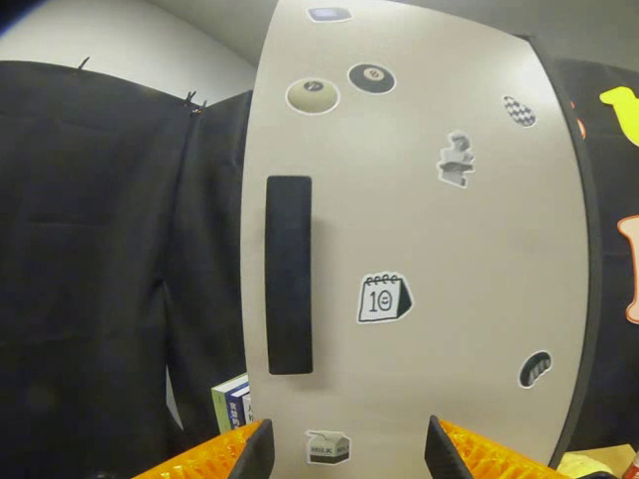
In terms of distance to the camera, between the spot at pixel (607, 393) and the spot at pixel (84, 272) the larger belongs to the spot at pixel (84, 272).
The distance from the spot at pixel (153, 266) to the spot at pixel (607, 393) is 128.1 centimeters.
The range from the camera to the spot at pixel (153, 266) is 87.0 centimeters.
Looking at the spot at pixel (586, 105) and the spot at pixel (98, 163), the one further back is the spot at pixel (98, 163).
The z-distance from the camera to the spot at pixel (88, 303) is 71.5 centimeters.
